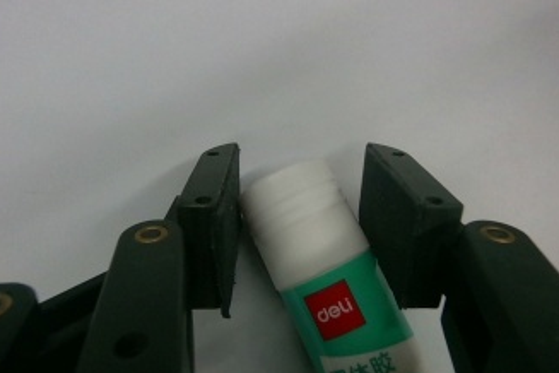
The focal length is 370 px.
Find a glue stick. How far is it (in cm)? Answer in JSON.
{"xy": [356, 336], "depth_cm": 7.8}
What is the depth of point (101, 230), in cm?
10.6
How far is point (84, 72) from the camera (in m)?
0.116
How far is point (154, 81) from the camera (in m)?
0.117
